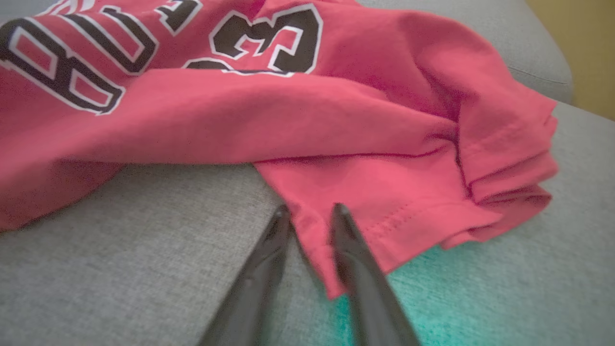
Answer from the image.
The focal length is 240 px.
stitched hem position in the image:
(432, 221)
